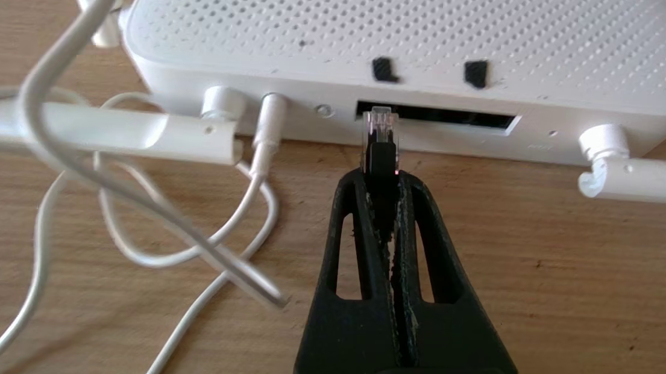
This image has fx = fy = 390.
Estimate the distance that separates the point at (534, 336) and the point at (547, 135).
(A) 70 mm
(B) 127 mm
A
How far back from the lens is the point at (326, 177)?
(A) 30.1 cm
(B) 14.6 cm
B
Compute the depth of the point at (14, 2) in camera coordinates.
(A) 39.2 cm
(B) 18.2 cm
B
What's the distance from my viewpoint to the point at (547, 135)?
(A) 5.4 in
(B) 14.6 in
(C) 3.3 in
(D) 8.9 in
A
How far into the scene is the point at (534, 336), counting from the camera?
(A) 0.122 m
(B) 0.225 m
A
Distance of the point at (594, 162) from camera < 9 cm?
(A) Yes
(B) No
B
